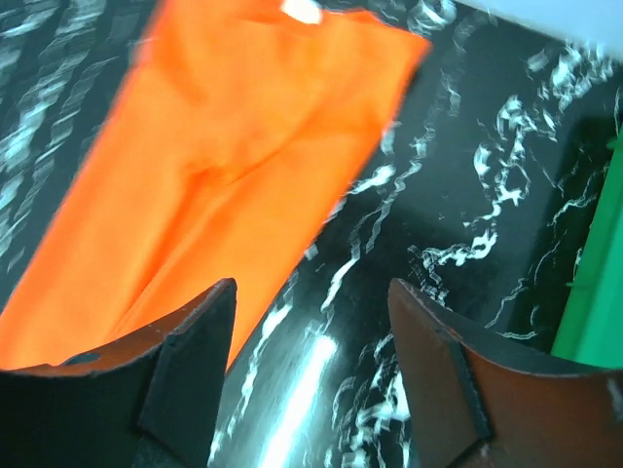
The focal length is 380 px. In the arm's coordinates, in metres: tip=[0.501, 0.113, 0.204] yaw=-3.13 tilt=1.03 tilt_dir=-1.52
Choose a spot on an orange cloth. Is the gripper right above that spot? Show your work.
Orange cloth: at (249, 112)
Where the gripper would land: (332, 294)
Error right in the picture ≈ -0.070 m
Error up in the picture ≈ 0.163 m
Picture right, in the arm's axes = (cos(yaw), sin(yaw)) = (cos(-3.13), sin(-3.13)) = (-1.000, -0.012)
Picture up, in the arm's axes = (-sin(yaw), cos(yaw)) = (0.012, -1.000)
Move = error right × picture right + error up × picture up = -0.070 × (-1.000, -0.012) + 0.163 × (0.012, -1.000) = (0.072, -0.162) m
New position = tip + move = (0.501, 0.113) + (0.072, -0.162) = (0.573, -0.049) m
Distance to move = √(0.072² + (-0.162)²) = 0.177 m
Lined up (within 0.02 m)? 0.177 ≥ 0.02, so no
